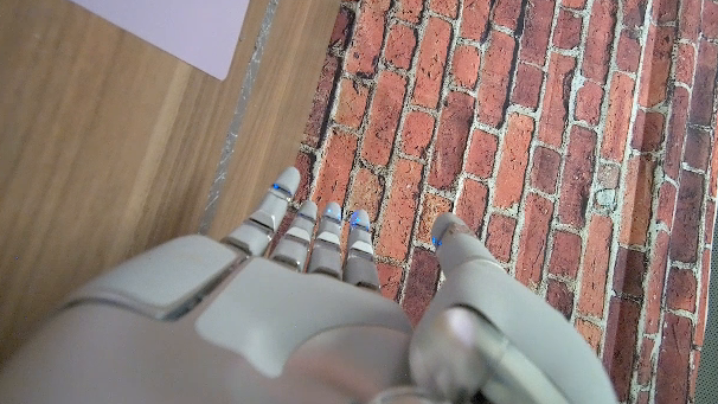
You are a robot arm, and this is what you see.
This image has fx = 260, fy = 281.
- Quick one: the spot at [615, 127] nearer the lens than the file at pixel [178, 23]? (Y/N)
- N
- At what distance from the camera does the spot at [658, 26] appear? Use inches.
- 23.9 inches
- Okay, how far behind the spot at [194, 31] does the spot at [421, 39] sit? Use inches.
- 15.8 inches
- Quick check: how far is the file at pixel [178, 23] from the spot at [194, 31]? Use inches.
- 0.5 inches
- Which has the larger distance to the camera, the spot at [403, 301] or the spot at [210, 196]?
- The spot at [403, 301]
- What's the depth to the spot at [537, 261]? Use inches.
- 20.9 inches
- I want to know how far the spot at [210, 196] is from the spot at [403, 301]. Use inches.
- 15.6 inches
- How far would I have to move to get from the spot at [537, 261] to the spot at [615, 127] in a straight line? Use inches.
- 12.6 inches
